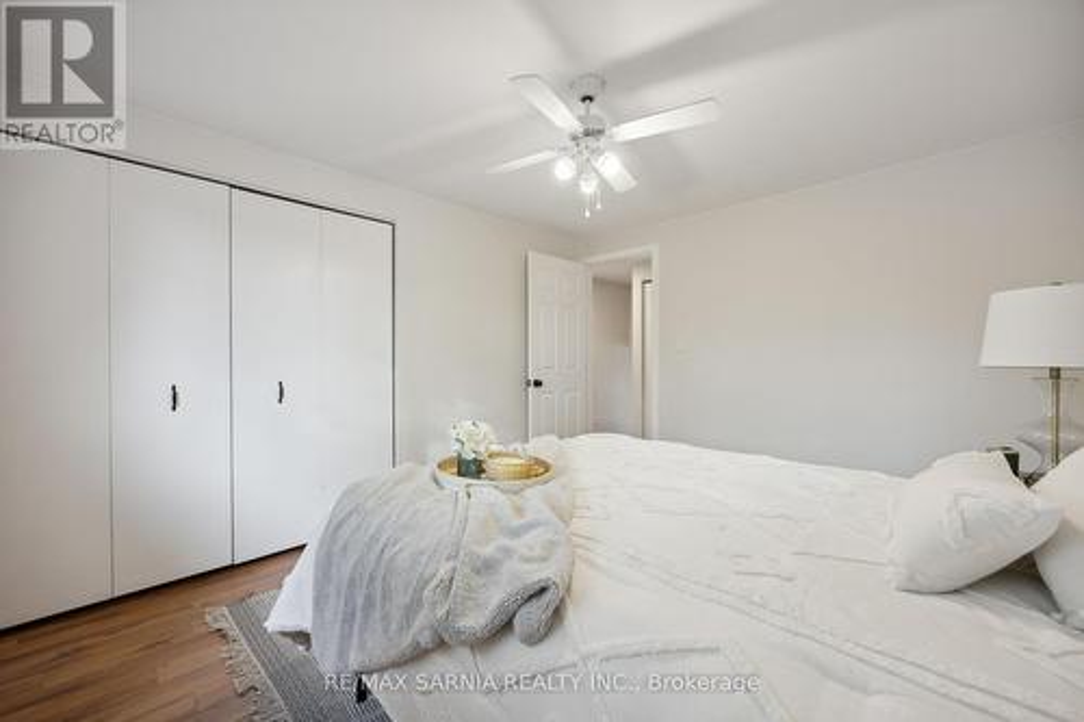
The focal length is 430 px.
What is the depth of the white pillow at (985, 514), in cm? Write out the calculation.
Edge pixels: (892, 521), (1061, 521)
Actual size ~ 35.1 cm
Apparent size = 1061 - 892 = 169 px
Depth = focal length * actual size / apparent size = 430 * 35.1 / 169 = 89.3 cm
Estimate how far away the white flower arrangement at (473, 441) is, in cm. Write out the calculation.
Edge pixels: (450, 438), (496, 438)
Actual size ~ 17.9 cm
Apparent size = 496 - 450 = 46 px
Depth = focal length * actual size / apparent size = 430 * 17.9 / 46 = 167.3 cm
